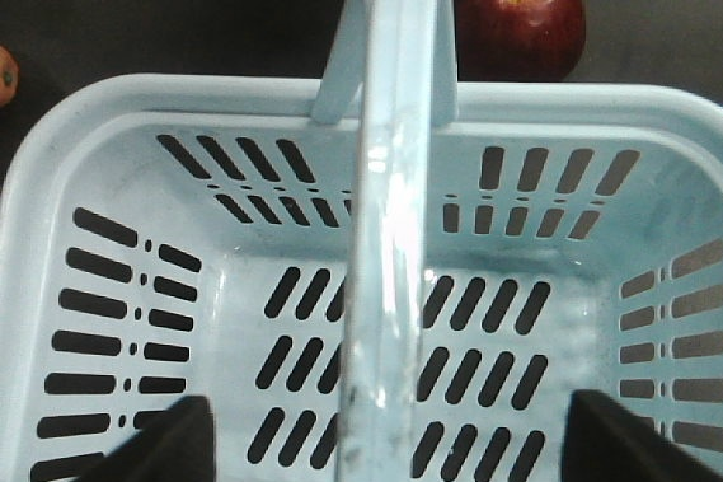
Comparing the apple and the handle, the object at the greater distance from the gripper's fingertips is the apple.
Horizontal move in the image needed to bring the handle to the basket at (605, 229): right.
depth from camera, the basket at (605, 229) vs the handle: farther
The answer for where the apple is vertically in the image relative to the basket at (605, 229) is up.
